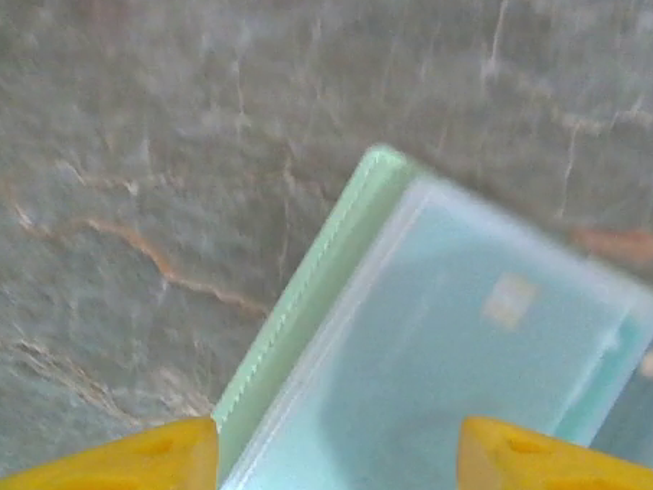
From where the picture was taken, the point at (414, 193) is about 0.14 m away.
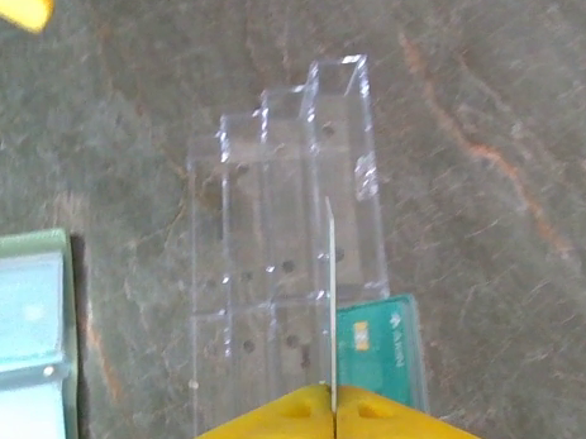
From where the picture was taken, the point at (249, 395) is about 0.27 m away.
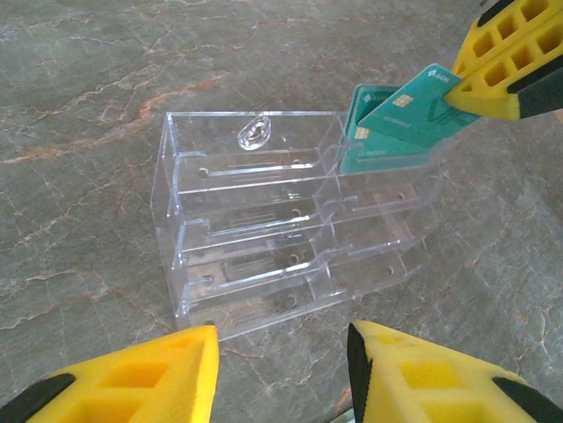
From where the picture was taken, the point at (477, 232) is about 0.37 m away.
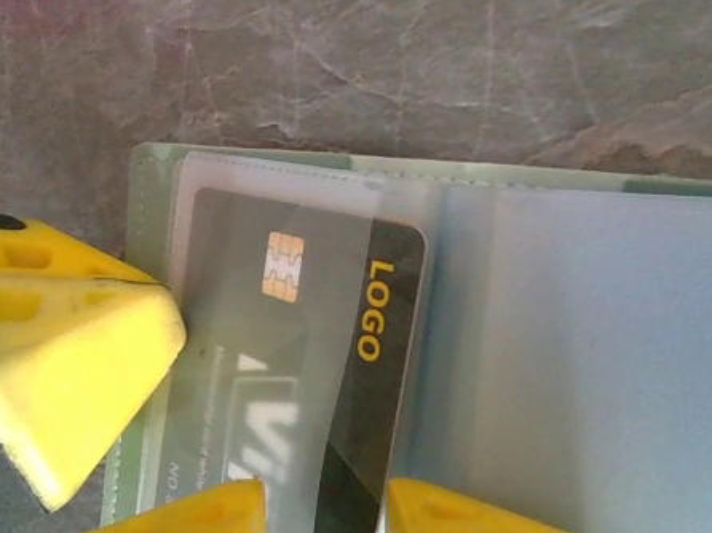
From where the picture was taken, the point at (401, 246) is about 0.09 m away.
